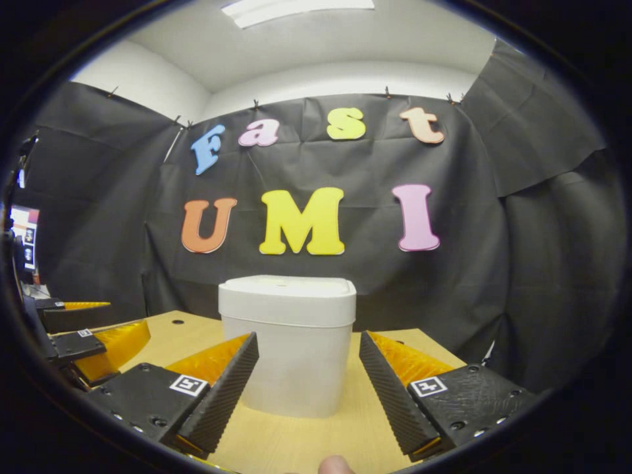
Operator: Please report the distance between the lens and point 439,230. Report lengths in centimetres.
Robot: The depth is 70.5 cm.
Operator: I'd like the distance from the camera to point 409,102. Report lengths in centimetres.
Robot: Estimated at 80.6 cm.
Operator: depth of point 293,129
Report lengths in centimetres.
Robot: 94.8 cm from the camera.
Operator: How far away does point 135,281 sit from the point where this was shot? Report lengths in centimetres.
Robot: Depth: 82.2 cm.
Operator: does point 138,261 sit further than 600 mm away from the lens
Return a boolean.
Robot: true
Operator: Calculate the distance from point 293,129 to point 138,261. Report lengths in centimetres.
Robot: I get 118.1 cm.
